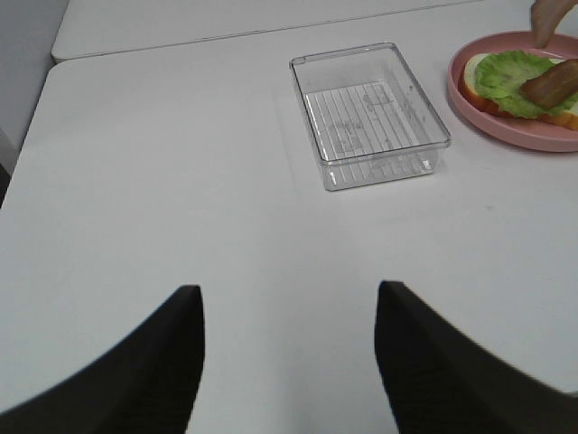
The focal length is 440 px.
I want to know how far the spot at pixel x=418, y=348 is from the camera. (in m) 0.089
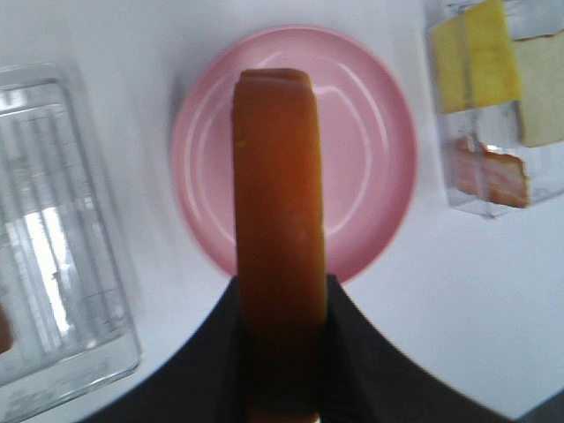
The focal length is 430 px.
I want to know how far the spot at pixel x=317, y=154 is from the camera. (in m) 0.087
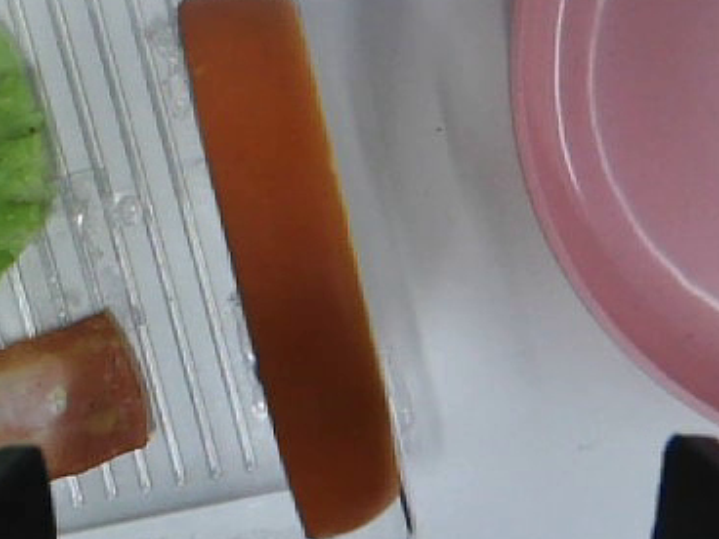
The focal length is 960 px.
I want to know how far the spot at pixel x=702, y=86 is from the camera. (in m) 0.260
